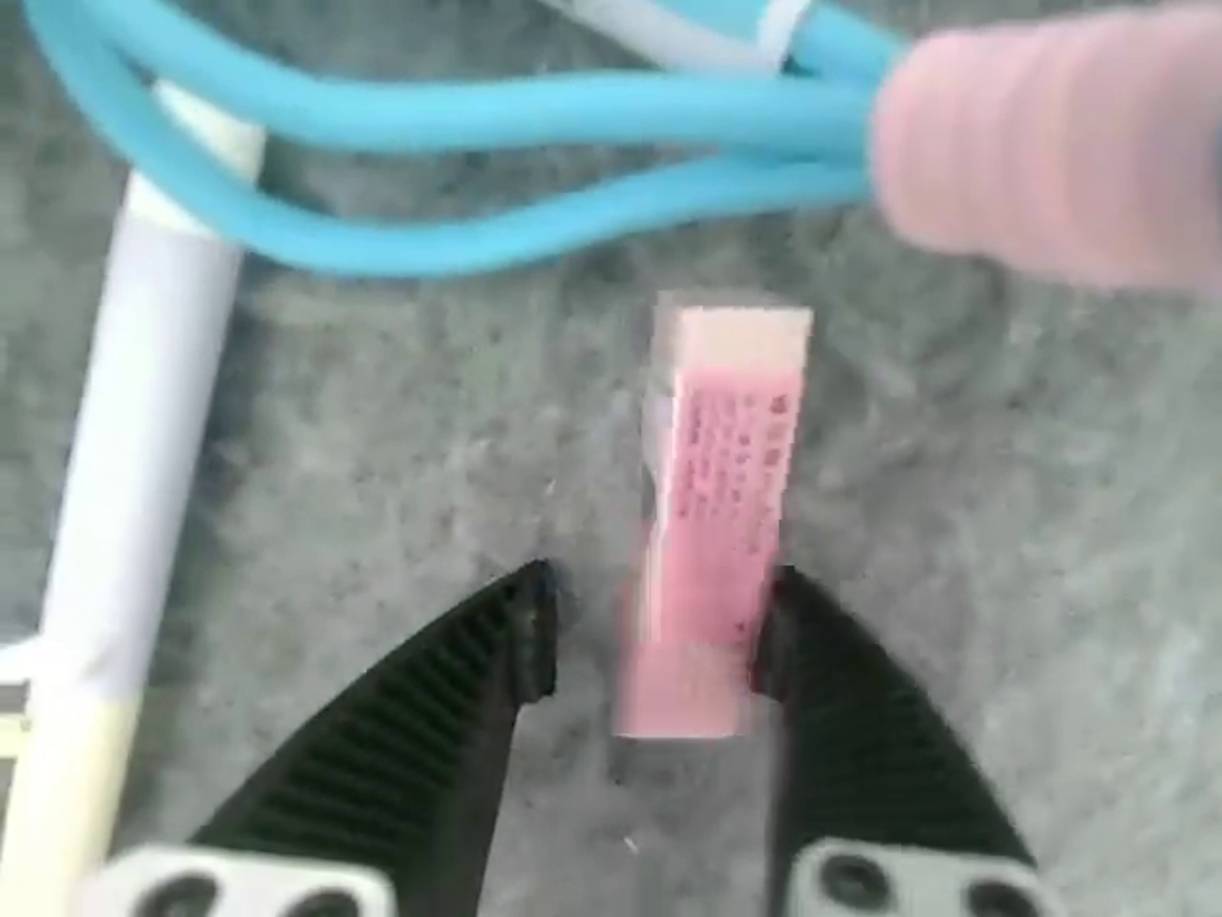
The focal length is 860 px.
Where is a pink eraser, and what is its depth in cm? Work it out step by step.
Position in the image: (711, 516)
Opposite edges: (653, 515), (778, 531)
Size in pixels = sqrt((778 - 653)**2 + (531 - 515)**2) = 126 px
Physical size ~ 1.7 cm
Distance = focal length * physical size / size in pixels = 860 * 1.7 / 126 = 11.6 cm
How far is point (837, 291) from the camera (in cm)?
11.8
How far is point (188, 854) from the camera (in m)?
0.074
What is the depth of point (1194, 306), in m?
0.130
